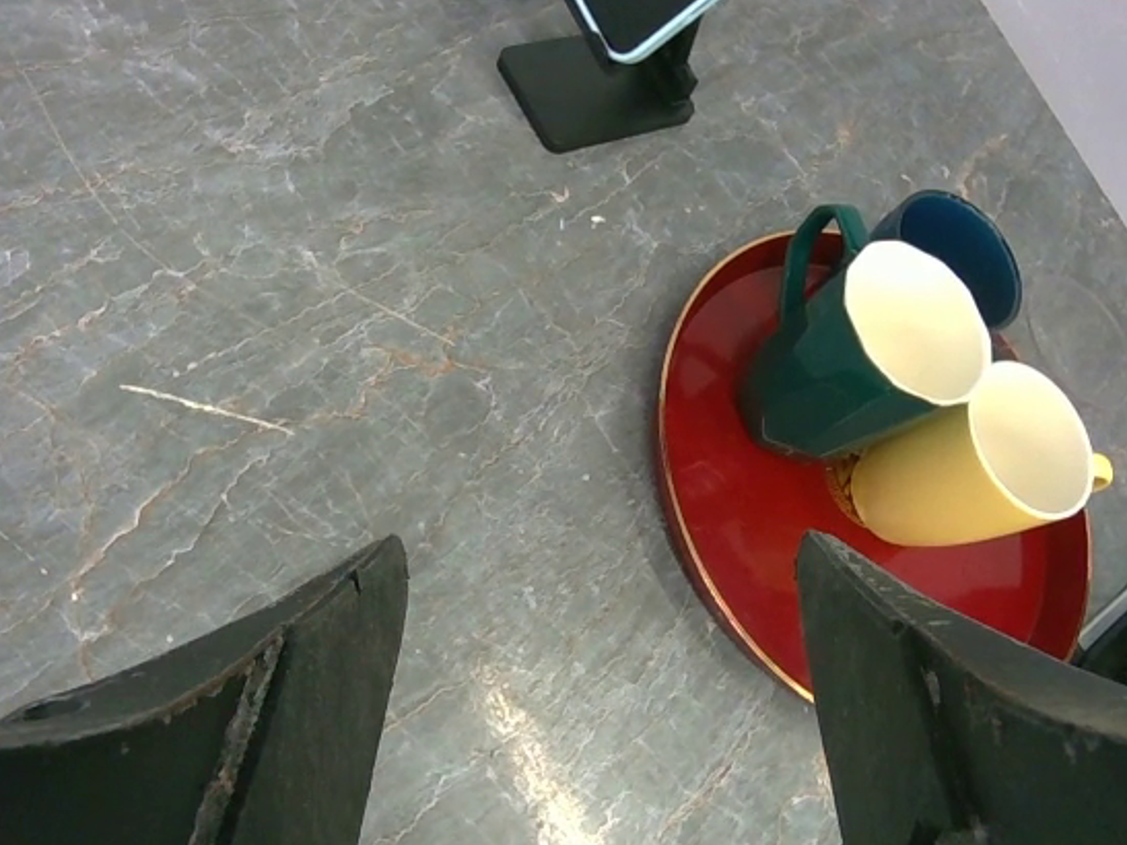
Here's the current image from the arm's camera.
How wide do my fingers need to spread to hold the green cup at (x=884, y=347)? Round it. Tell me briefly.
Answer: Around 10cm, I'd say.
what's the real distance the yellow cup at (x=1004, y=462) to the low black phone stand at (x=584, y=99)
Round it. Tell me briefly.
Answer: Around 31cm.
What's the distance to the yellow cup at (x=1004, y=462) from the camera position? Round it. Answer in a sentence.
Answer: The camera is 38cm from the yellow cup at (x=1004, y=462).
